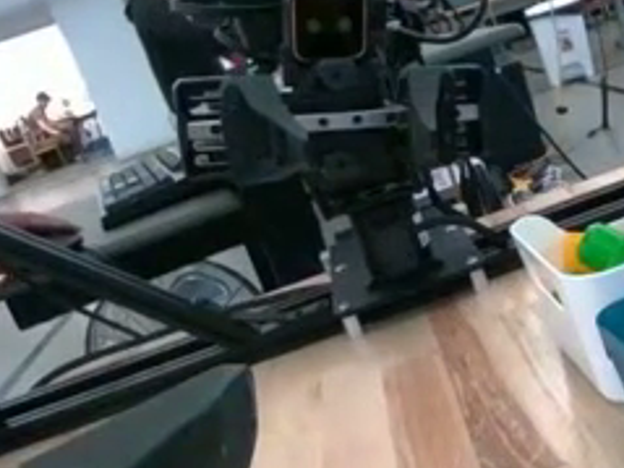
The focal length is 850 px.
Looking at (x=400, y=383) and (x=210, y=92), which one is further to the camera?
(x=400, y=383)

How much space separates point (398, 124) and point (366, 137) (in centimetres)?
2.0

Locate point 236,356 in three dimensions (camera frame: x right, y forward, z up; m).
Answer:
(-0.058, 0.708, -0.099)

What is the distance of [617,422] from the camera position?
1.375ft

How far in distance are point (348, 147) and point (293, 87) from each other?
0.161 feet

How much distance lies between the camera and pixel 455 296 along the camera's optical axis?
2.207ft

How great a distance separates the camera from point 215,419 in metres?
0.097

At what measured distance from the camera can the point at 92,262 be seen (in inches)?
28.25

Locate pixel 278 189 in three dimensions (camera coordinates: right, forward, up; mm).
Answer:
(-37, 1083, 54)

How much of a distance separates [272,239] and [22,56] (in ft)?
11.010

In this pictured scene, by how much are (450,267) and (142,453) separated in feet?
1.992

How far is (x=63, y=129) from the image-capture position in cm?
417.6

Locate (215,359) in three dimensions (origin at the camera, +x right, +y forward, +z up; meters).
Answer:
(-0.075, 0.715, -0.102)

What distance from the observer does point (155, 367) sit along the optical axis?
737 mm

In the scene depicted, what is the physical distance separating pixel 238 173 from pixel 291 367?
0.229 metres

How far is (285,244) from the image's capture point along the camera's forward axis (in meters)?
1.081

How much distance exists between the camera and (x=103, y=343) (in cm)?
97.7

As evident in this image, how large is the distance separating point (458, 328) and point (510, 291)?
0.059m

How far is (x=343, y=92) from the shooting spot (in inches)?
19.94
